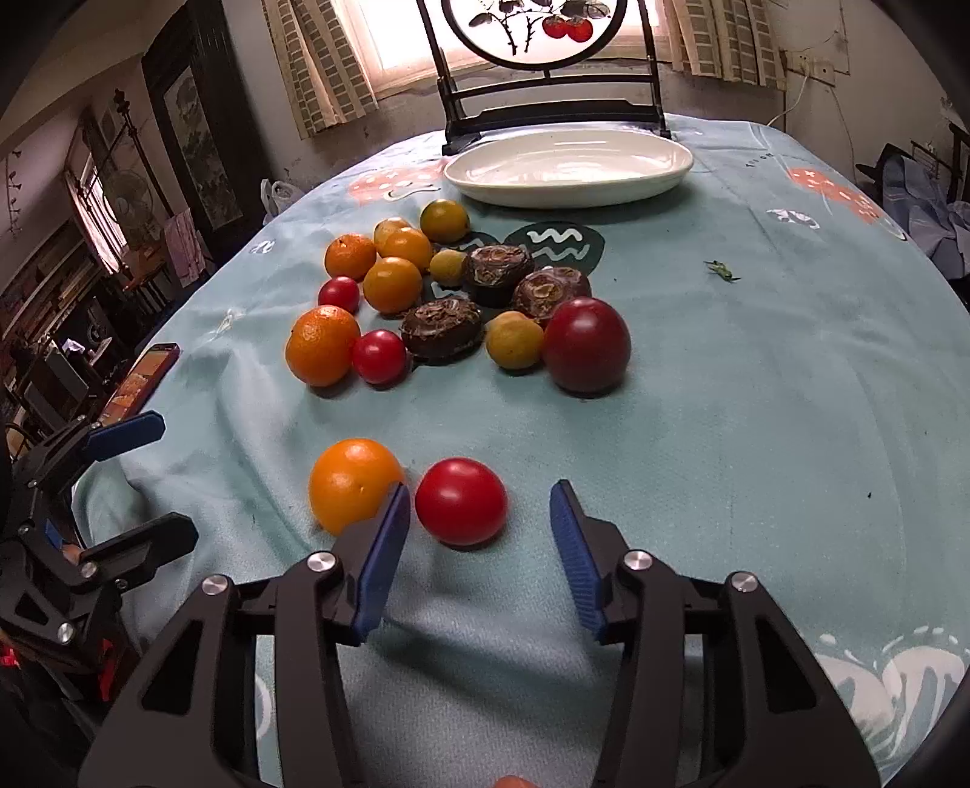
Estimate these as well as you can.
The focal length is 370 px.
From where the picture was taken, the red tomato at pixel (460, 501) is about 0.114 m away.
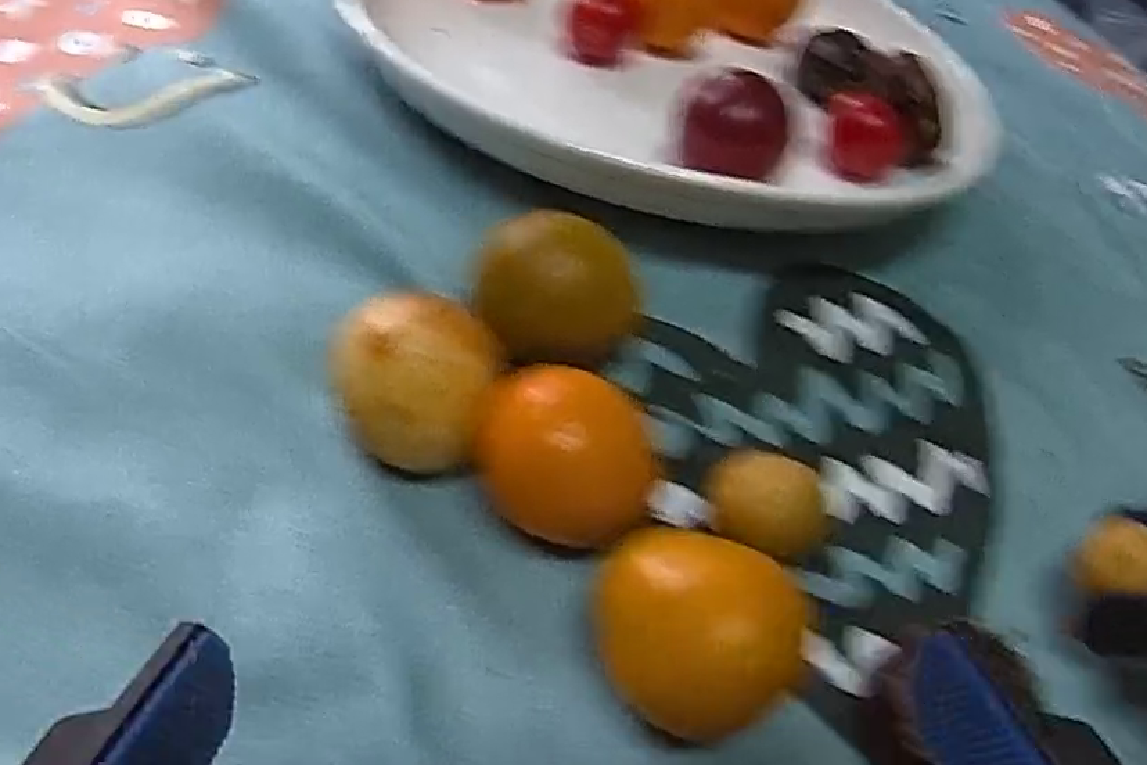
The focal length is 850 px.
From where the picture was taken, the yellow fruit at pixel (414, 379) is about 0.169 m away.
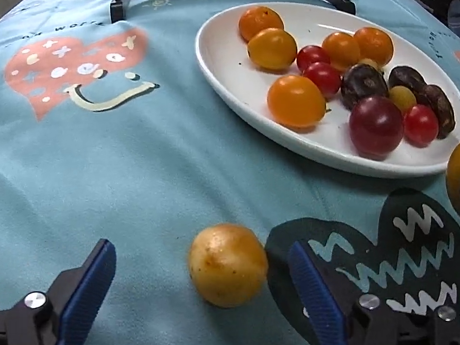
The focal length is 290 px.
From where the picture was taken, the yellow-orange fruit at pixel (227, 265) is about 0.111 m away.
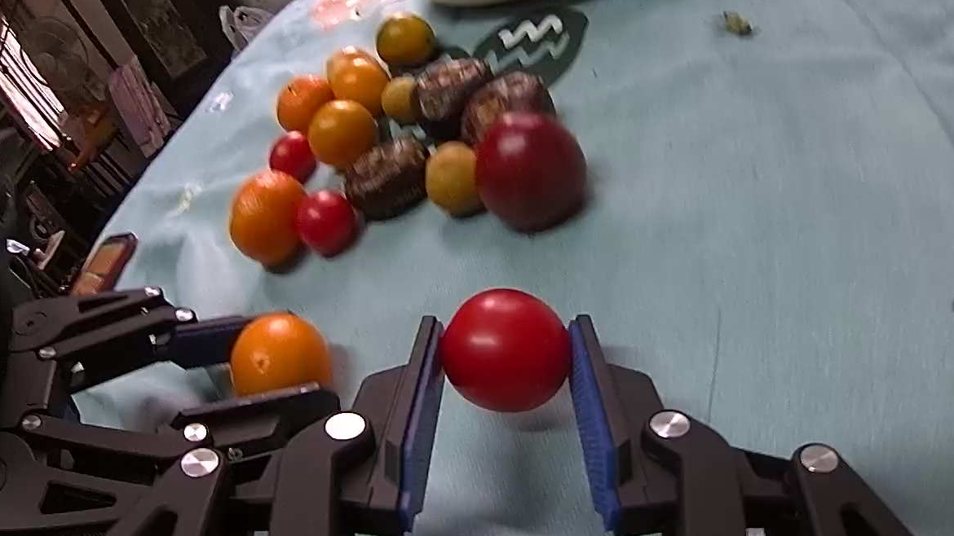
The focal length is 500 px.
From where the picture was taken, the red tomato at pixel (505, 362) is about 0.109 m away.
